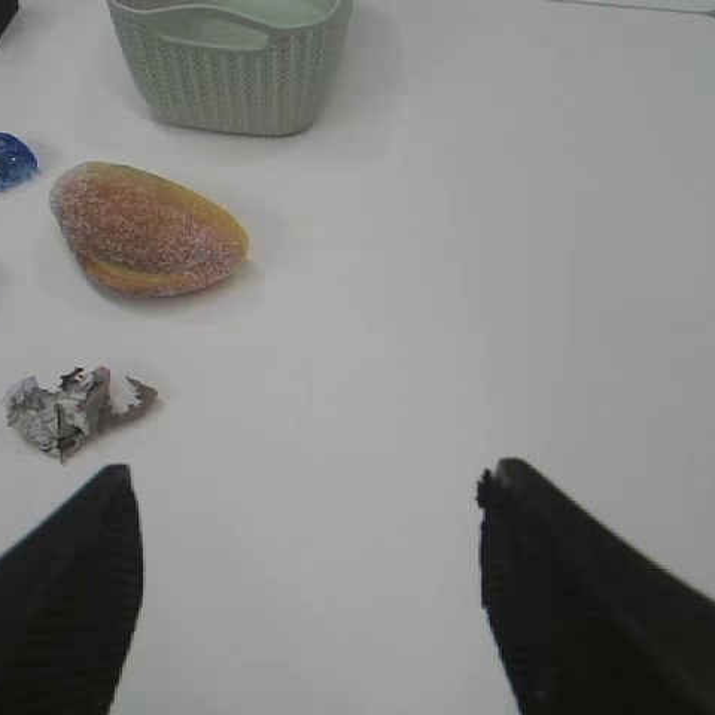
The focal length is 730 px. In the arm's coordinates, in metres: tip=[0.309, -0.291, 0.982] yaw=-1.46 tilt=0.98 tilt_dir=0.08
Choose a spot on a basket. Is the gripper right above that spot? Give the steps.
Basket: at (233, 61)
Going straight down, the gripper lands at: (277, 669)
Offset right in the image ≈ -0.032 m
Offset up in the image ≈ 0.336 m
Image right, in the arm's axes = (cos(yaw), sin(yaw)) = (cos(-1.46), sin(-1.46)) = (0.111, -0.994)
Image up, in the arm's axes = (-sin(yaw), cos(yaw)) = (0.994, 0.111)
Move = offset right × image right + offset up × image up = -0.032 × (0.111, -0.994) + 0.336 × (0.994, 0.111) = (0.330, 0.069) m
New position = tip + move = (0.309, -0.291) + (0.330, 0.069) = (0.639, -0.222) m
Distance to move = √(0.330² + 0.069²) = 0.337 m
Lined up (within 0.02 m)? 0.337 ≥ 0.02, so no
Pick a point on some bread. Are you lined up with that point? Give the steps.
Bread: at (149, 227)
Going straight down, the gripper lands at: (277, 669)
Offset right in the image ≈ -0.070 m
Offset up in the image ≈ 0.207 m
Image right, in the arm's axes = (cos(yaw), sin(yaw)) = (cos(-1.46), sin(-1.46)) = (0.111, -0.994)
Image up, in the arm's axes = (-sin(yaw), cos(yaw)) = (0.994, 0.111)
Move = offset right × image right + offset up × image up = -0.070 × (0.111, -0.994) + 0.207 × (0.994, 0.111) = (0.198, 0.093) m
New position = tip + move = (0.309, -0.291) + (0.198, 0.093) = (0.507, -0.198) m
Distance to move = √(0.198² + 0.093²) = 0.219 m
Lined up (within 0.02 m)? 0.219 ≥ 0.02, so no
